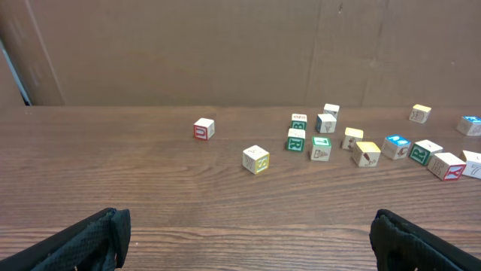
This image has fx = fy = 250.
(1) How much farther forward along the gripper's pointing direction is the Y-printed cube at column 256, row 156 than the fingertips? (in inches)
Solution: 10.0 in.
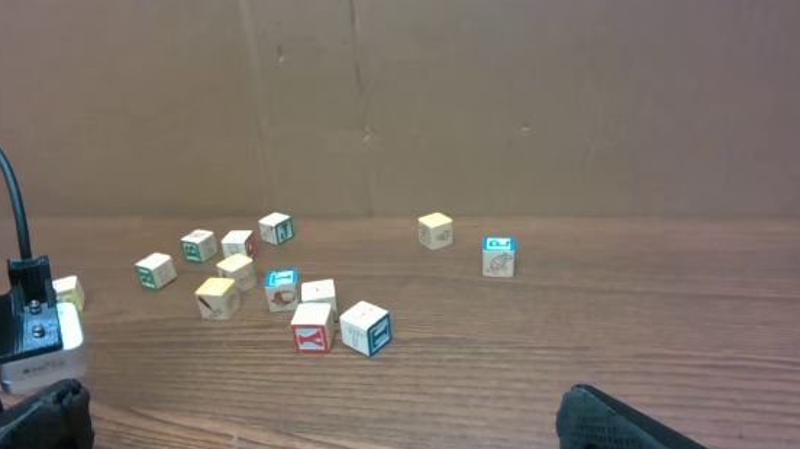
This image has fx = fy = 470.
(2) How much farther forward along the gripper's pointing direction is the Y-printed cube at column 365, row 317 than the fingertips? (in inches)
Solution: 9.9 in.
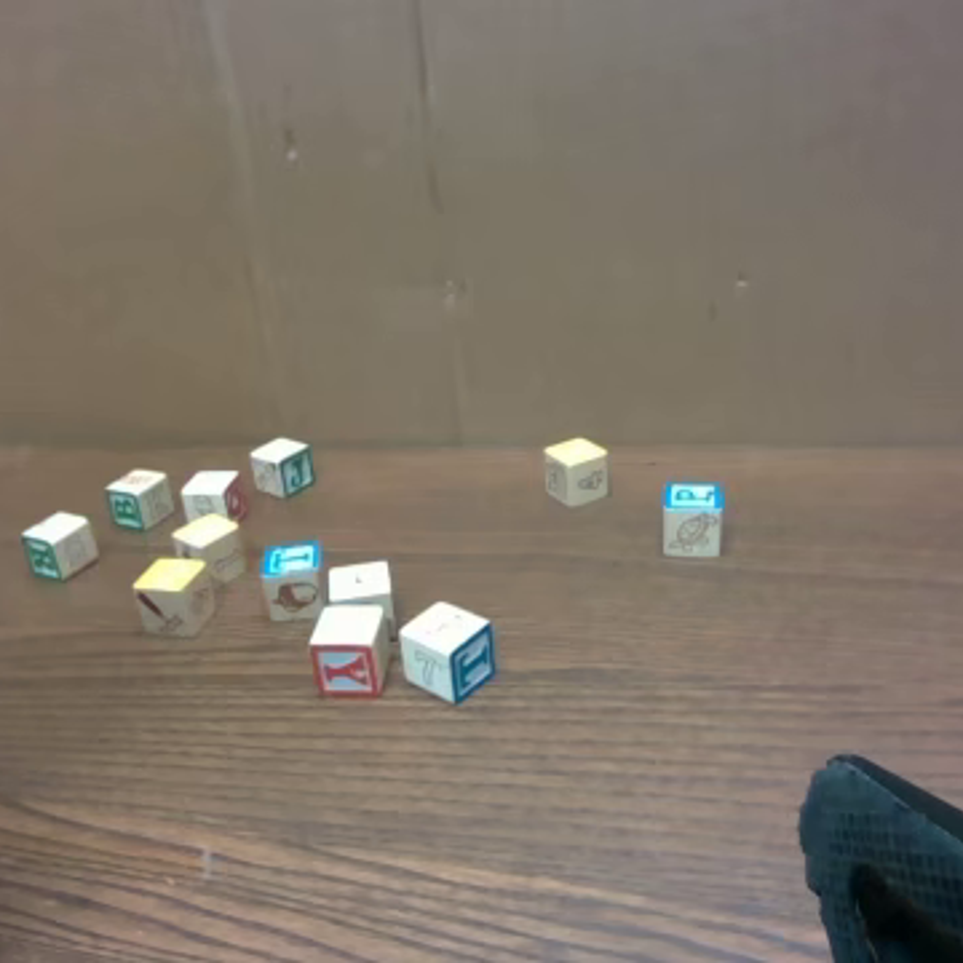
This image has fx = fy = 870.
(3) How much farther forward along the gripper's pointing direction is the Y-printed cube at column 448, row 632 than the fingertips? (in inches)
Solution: 9.9 in.
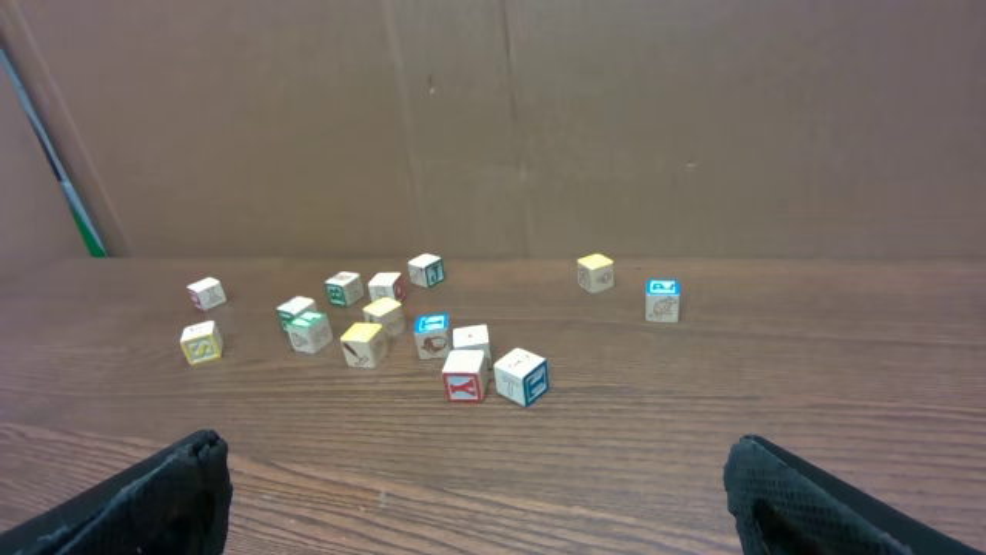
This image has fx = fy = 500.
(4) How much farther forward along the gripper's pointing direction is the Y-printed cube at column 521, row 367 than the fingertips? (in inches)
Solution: 9.8 in.
